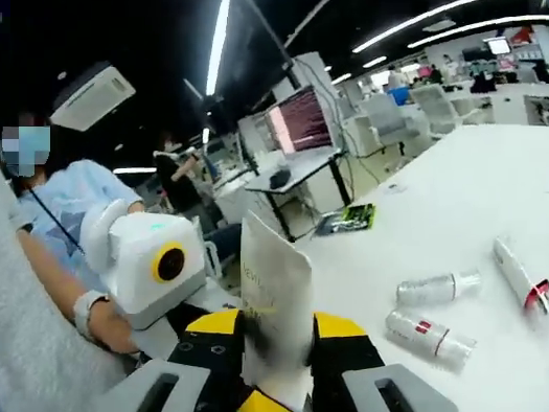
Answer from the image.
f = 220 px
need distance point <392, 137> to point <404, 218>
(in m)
2.27m
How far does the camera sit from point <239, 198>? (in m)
1.76m
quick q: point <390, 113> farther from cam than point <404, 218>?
yes
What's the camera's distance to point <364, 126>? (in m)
3.02m
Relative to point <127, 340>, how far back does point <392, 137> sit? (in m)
2.10m
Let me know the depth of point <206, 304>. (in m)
0.15m
